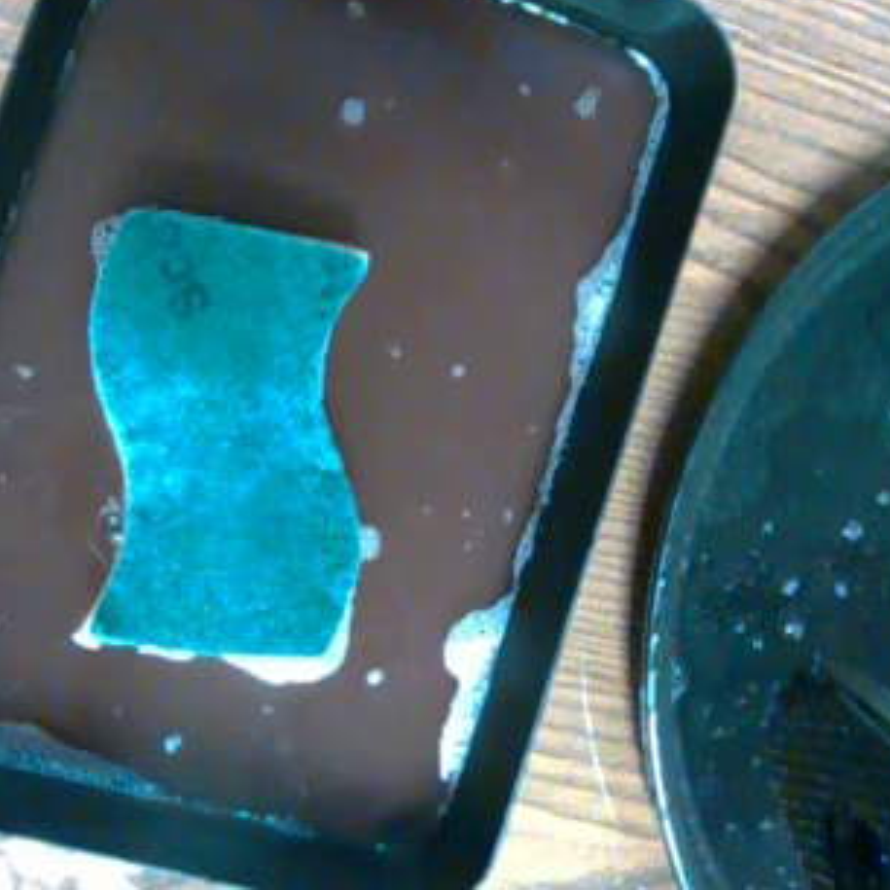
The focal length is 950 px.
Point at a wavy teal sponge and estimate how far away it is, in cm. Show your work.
Location: (226, 436)
Edges: (222, 654), (231, 225)
Apparent span = √((231 - 222)² + (654 - 225)²) = 429 px
Actual span ≈ 11.6 cm
Depth = focal length × actual span / apparent span = 950 × 11.6 / 429 = 25.7 cm
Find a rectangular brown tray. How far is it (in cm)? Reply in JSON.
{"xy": [398, 191], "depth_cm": 28.7}
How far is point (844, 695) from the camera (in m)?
0.084
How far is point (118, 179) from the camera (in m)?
0.270
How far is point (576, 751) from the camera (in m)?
0.308
